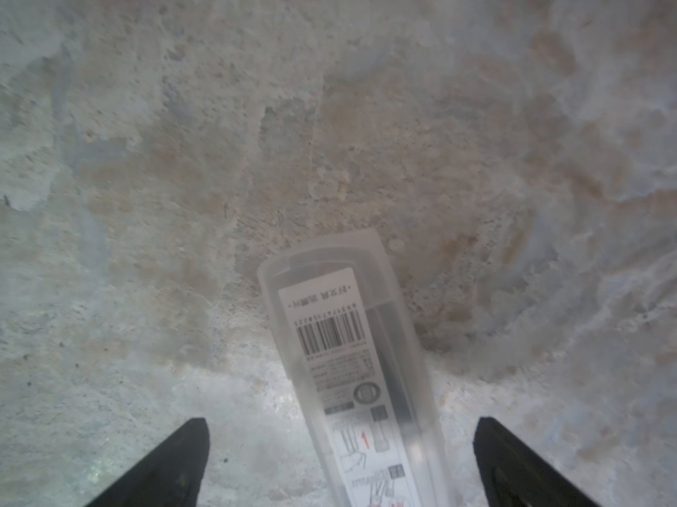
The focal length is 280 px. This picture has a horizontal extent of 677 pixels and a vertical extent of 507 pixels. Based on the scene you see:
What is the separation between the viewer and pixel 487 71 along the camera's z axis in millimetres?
90

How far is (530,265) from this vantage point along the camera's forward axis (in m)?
0.10

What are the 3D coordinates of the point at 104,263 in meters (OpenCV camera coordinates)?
(-0.086, 0.004, 0.106)

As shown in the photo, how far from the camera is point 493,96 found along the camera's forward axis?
9.0 centimetres

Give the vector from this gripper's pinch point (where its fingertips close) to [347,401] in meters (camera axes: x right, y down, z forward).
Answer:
(0.001, -0.011, -0.005)

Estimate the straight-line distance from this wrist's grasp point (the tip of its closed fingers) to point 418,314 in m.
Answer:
0.04

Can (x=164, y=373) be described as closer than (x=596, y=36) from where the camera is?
No

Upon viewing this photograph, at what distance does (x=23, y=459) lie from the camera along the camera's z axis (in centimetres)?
12.1

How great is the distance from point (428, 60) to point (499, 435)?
108 mm

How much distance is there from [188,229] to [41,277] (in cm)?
6.1

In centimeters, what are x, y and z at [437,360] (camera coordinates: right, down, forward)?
(3.7, 3.8, 10.4)

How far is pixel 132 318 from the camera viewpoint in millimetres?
108

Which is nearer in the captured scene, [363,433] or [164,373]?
[363,433]

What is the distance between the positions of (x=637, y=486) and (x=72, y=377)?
0.757 ft

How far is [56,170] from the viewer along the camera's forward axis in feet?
0.34

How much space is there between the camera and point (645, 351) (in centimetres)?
9.9

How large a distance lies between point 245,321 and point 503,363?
3.84 inches

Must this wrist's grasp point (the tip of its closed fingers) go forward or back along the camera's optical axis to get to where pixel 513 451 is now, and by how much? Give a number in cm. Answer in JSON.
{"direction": "back", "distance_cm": 2.1}

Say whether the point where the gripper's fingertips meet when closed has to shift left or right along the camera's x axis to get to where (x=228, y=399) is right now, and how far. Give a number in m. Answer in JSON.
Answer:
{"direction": "left", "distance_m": 0.045}

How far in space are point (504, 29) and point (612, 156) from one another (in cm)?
5.1

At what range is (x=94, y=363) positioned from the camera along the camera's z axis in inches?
4.42

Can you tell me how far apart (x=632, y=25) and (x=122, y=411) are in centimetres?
21.6

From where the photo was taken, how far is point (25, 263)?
0.354 ft

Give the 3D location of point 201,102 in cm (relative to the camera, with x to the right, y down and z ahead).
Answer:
(-4.5, -4.6, 9.6)
